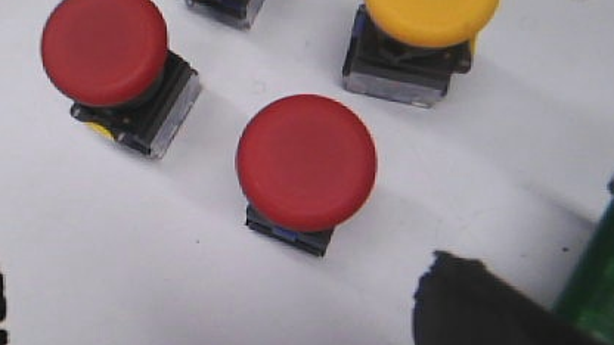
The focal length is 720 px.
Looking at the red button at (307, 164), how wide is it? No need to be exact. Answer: 38 mm
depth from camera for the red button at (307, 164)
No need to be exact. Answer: 197 mm
